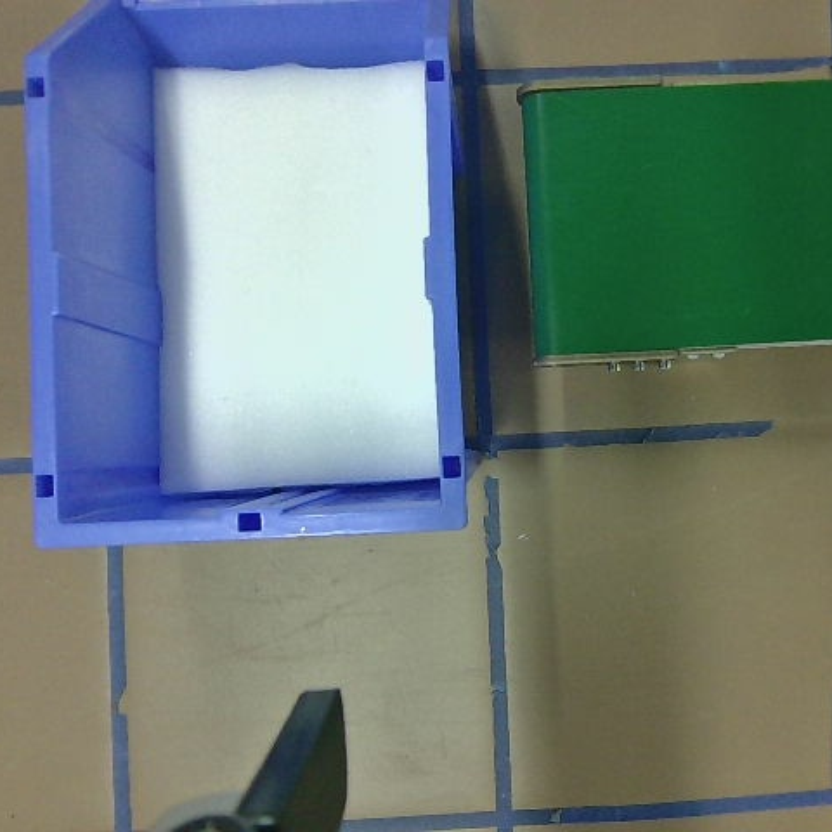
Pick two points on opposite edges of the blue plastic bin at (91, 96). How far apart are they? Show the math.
Real span ≈ 21.1 cm
Edges: (31, 275), (452, 259)
Span in pixels = √((452 − 31)² + (275 − 259)²) = 421 px
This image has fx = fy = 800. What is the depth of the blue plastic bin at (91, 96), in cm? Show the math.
Distance from the camera = focal length × real span / span in pixels = 800 × 21.1 / 421 = 40.1 cm
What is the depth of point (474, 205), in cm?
52.2
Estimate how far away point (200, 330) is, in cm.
49.6
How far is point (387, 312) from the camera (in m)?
0.498
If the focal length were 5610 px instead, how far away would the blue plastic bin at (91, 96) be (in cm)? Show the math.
Distance from the camera = focal length × real span / span in pixels = 5610 × 21.1 / 421 = 281.2 cm
